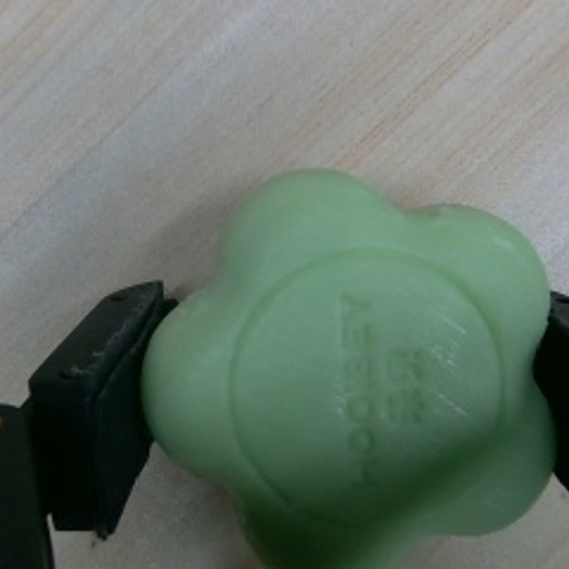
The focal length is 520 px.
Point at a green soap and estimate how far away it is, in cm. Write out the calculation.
Position in the image: (342, 397)
Opposite edges: (145, 374), (528, 363)
Size in pixels = √((528 − 145)² + (374 − 363)²) = 383 px
True size ≈ 5.5 cm
Depth = focal length × true size ÷ size in pixels = 520 × 5.5 ÷ 383 = 7.5 cm
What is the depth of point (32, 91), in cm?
10.5
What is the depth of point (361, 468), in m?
0.071
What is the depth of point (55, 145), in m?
0.105
